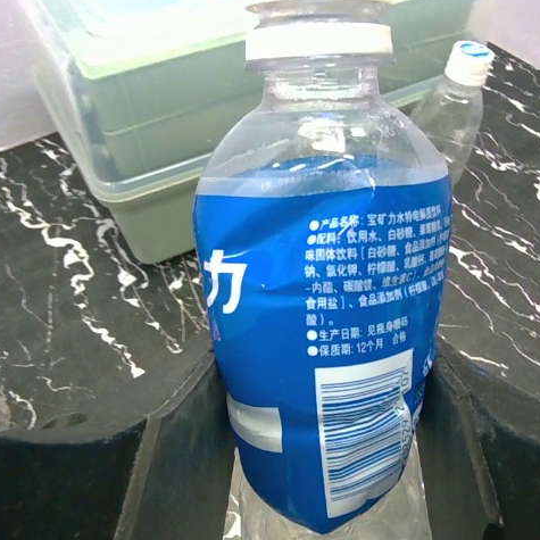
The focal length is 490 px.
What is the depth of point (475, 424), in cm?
8.1
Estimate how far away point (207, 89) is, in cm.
38.4
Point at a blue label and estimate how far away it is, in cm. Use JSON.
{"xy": [324, 262], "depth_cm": 8.7}
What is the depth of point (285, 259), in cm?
8.8
